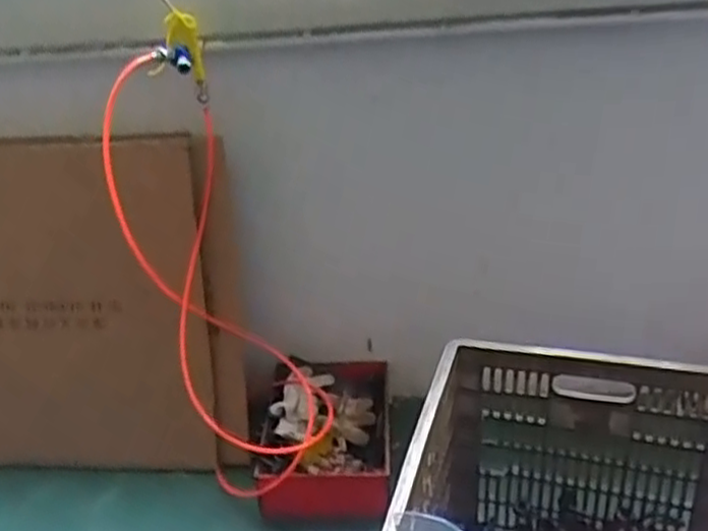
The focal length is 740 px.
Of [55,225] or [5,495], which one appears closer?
[5,495]

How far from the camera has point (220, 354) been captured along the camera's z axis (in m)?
1.523

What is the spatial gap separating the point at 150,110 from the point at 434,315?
696mm

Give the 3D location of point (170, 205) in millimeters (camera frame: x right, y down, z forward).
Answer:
(-346, -112, 1381)

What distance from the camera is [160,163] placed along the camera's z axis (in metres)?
1.356

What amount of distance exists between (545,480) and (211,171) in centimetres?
84.2

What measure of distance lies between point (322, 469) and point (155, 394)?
20.97 inches

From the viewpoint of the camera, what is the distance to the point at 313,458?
5.026 ft

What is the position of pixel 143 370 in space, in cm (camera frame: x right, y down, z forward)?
(-51.6, 25.9, 179.9)

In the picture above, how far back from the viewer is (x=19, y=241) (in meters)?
1.697

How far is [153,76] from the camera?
4.164ft

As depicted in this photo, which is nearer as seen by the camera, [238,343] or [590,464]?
[590,464]

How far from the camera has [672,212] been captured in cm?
105.9

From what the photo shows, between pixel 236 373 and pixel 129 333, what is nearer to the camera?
pixel 236 373

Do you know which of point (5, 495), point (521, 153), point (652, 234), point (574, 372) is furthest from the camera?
point (5, 495)

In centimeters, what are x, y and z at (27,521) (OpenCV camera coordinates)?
(-67.4, 52.9, 150.4)

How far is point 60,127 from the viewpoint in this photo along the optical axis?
1.550 meters

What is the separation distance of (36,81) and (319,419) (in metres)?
0.908

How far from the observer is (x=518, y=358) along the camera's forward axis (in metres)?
1.240

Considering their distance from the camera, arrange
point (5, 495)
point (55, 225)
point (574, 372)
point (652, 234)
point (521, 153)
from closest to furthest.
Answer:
point (521, 153) → point (652, 234) → point (574, 372) → point (5, 495) → point (55, 225)

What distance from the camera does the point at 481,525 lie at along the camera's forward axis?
1.404m

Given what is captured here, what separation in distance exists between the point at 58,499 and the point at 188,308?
49.4cm

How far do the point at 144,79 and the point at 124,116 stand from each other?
3.52 inches
